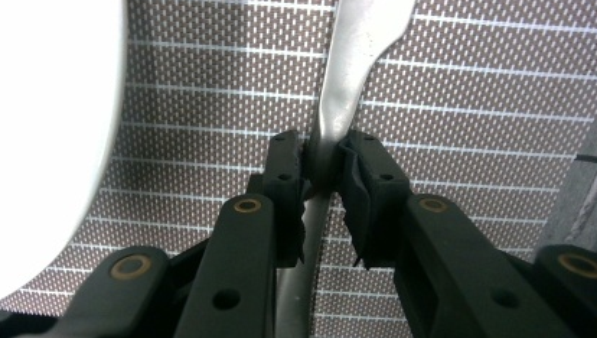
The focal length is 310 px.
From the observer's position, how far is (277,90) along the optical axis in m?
0.096

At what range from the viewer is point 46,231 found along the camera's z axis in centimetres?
8.9

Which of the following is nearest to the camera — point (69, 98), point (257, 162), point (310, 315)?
point (69, 98)

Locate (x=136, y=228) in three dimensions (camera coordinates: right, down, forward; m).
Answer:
(-0.061, 0.023, 0.118)

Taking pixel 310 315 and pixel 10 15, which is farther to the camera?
pixel 310 315

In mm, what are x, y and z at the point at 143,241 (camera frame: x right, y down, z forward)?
(-60, 28, 120)

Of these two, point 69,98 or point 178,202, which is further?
point 178,202

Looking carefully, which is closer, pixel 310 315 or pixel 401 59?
pixel 401 59

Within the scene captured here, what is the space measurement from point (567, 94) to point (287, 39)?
0.085 m

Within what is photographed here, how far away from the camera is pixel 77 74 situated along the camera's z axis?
0.246 ft

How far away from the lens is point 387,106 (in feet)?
0.316

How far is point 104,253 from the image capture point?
12.3cm

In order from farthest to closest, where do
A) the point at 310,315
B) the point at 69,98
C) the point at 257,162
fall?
the point at 310,315
the point at 257,162
the point at 69,98

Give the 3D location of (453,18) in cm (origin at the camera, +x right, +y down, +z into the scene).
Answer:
(4.3, -4.2, 8.6)

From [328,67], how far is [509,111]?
5.8cm

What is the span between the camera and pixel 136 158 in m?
0.107

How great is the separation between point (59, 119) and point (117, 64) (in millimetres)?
33

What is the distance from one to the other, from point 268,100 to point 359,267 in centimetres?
7.2

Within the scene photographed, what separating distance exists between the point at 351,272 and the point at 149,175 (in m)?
0.083

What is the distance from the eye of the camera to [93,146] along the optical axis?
75 mm

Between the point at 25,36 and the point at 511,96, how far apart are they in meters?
0.140

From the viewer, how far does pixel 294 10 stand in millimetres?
87

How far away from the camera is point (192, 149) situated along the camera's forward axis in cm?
10.5
